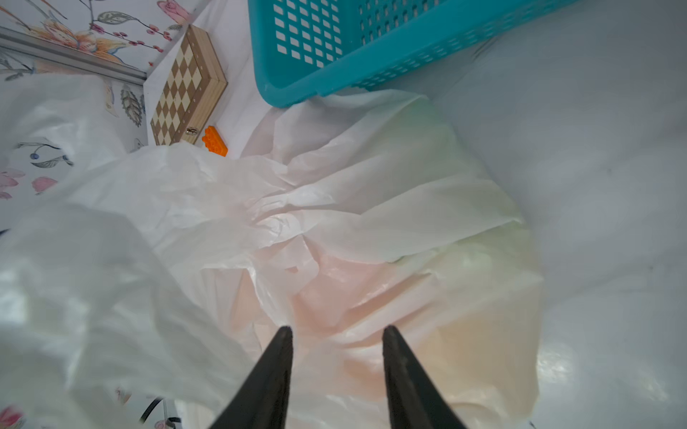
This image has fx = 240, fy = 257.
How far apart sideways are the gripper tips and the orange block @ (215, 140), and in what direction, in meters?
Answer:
Left: 0.202 m.
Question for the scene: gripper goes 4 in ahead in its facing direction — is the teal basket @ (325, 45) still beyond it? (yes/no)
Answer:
Yes.
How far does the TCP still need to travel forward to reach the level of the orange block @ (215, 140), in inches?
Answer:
14.2 in.
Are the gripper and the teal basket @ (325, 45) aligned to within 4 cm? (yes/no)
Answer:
No.
